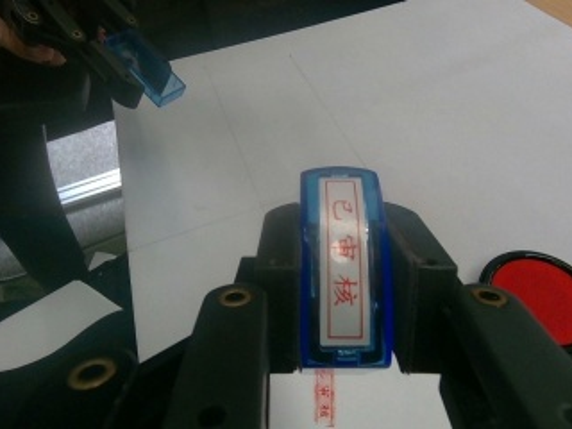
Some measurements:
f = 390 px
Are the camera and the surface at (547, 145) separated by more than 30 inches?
Nope.
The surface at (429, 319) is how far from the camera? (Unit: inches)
Roughly 3.0 inches.
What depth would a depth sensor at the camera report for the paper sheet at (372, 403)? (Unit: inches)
Roughly 8.4 inches.
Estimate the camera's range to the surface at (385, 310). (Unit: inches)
Roughly 3.4 inches.
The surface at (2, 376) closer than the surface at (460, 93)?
Yep.
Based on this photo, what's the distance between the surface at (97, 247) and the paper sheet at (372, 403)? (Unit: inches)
Roughly 47.3 inches.
